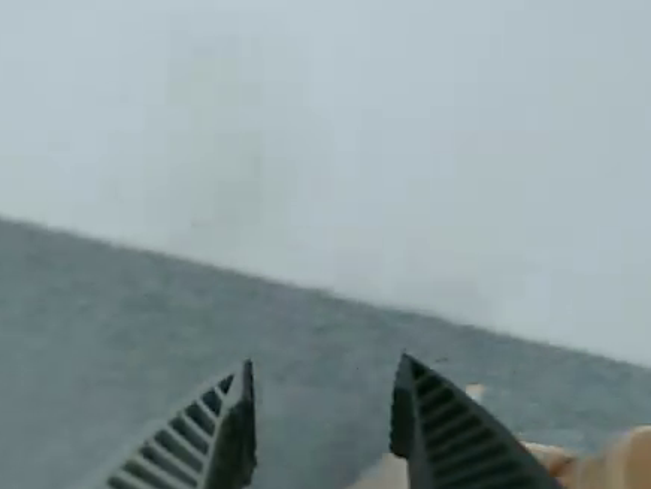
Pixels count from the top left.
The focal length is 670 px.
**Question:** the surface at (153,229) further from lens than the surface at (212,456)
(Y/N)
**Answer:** Y

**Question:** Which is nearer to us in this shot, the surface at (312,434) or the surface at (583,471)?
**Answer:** The surface at (583,471)

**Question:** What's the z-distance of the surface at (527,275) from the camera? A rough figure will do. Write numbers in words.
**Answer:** Fifty-six centimetres

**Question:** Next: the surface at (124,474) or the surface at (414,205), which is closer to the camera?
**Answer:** The surface at (124,474)

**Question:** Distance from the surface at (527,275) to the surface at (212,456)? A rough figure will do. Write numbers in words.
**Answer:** Forty-nine centimetres

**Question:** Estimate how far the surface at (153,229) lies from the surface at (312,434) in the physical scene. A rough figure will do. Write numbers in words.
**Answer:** Eighteen centimetres

